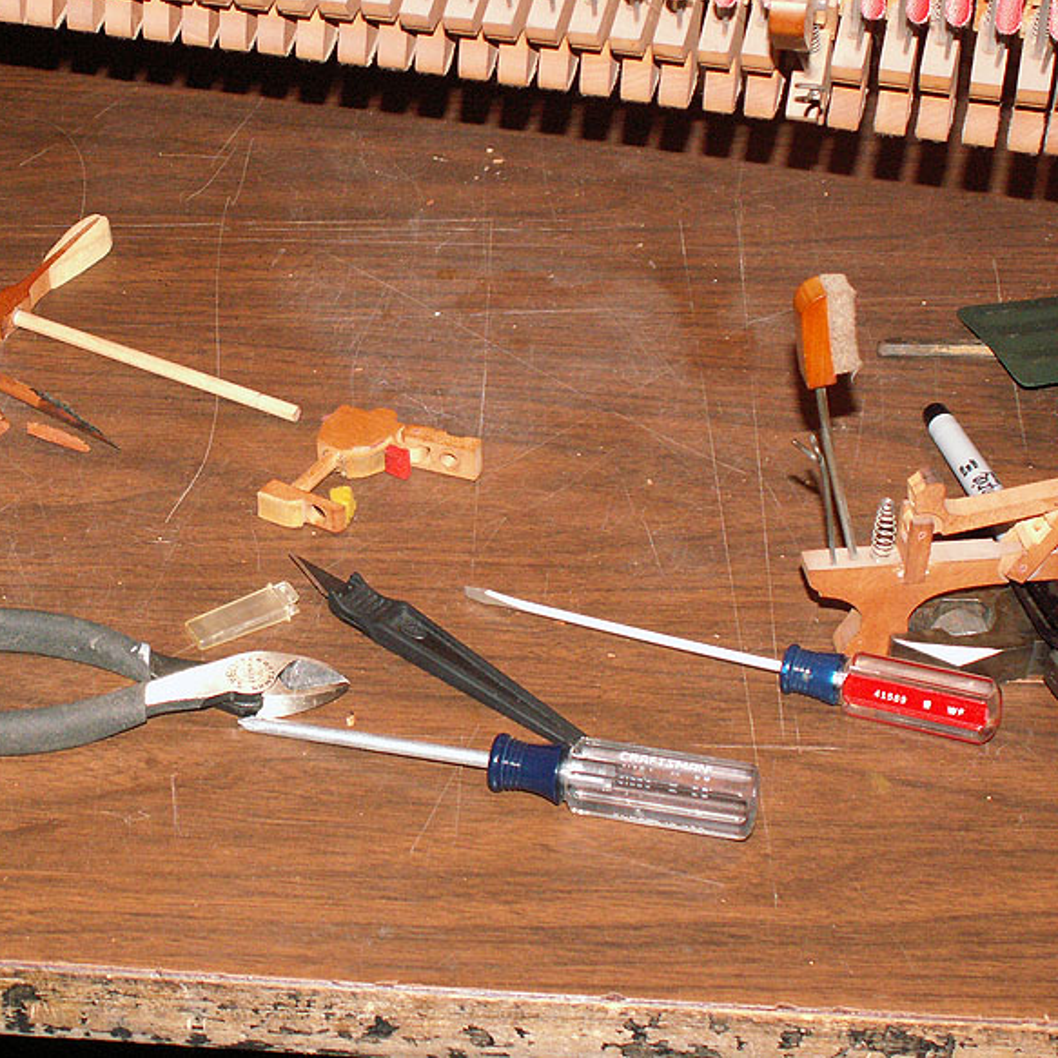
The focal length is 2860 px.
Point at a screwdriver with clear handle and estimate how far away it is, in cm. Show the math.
Pixel: (830, 677)
Edge pixels: (463, 590), (1000, 717)
Span in pixels = sqrt((1000 - 463)^2 + (717 - 590)^2) = 552 px
Real span: about 18.4 cm
Depth = focal length * real span / span in pixels = 2860 * 18.4 / 552 = 95.3 cm
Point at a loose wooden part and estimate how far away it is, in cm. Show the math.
Pixel: (156, 365)
Edge pixels: (15, 314), (298, 416)
Span in pixels = sqrt((298 - 15)^2 + (416 - 314)^2) = 301 px
Real span: about 11.7 cm
Depth = focal length * real span / span in pixels = 2860 * 11.7 / 301 = 111.2 cm
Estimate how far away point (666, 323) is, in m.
1.126
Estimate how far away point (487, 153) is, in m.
1.231
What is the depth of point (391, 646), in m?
0.990
